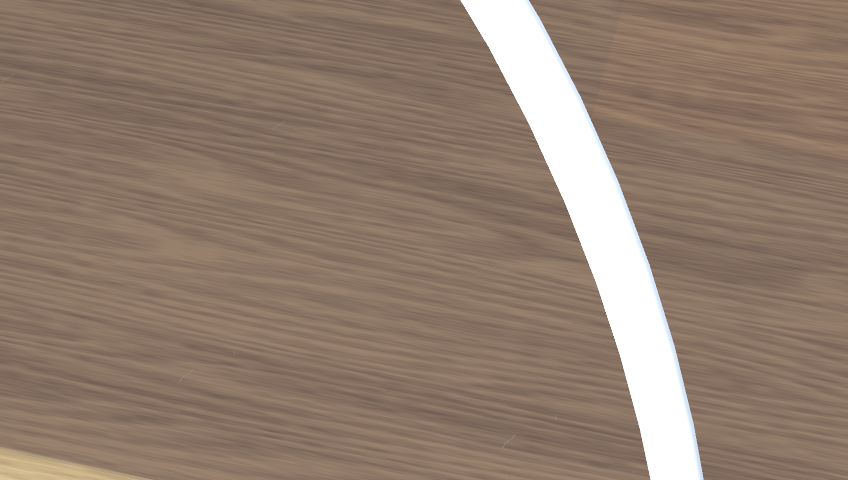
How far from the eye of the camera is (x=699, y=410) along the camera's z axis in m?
1.479

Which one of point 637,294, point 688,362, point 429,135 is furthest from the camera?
point 429,135

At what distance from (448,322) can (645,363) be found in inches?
51.58

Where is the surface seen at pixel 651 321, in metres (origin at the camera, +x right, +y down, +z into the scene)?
(0.039, 0.014, 0.233)

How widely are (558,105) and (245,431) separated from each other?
128.8 centimetres

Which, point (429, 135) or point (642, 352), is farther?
point (429, 135)

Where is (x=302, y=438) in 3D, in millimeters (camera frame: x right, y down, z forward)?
(-130, 212, 1466)

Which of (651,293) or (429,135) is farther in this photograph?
(429,135)

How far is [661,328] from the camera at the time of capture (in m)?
0.235

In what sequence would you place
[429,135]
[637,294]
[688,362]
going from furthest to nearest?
[429,135], [688,362], [637,294]

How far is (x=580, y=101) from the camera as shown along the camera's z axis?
22.4 cm

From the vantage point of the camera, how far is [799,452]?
145.0cm

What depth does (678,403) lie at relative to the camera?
242mm

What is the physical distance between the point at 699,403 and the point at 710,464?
2.83 inches

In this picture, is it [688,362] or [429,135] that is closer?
[688,362]

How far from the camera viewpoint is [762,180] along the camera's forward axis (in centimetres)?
165.1

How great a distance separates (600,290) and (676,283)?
1.362m

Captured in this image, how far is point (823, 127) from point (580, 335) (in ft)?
1.423

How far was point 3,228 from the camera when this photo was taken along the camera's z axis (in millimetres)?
1624

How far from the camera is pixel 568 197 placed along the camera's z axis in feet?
0.744

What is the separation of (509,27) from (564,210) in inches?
55.77

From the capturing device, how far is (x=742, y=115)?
170.7cm

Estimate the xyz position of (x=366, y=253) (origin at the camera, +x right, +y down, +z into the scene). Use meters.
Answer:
(-0.067, 0.016, 1.598)
